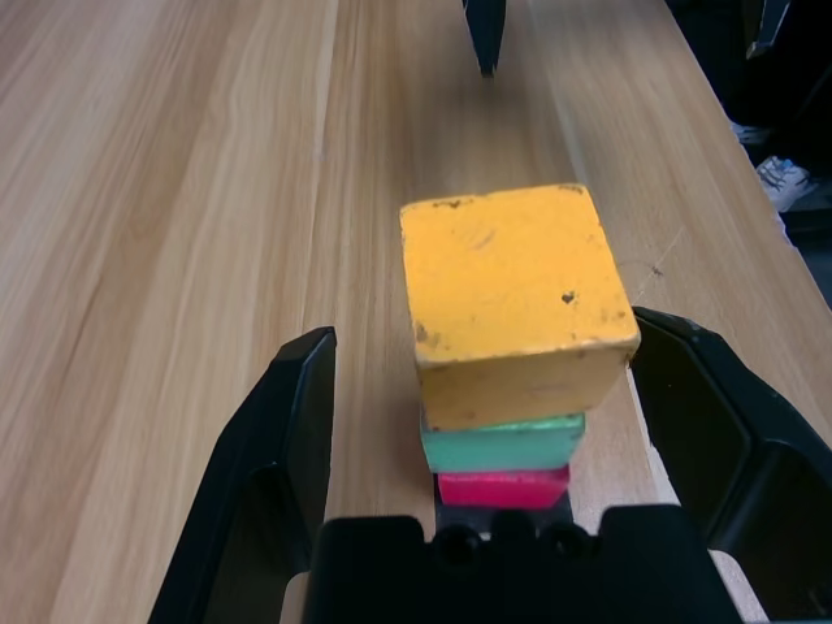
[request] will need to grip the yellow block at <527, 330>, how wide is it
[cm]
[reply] 4 centimetres
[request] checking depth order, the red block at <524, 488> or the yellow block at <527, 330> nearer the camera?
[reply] The yellow block
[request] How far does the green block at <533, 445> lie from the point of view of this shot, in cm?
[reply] 13 centimetres
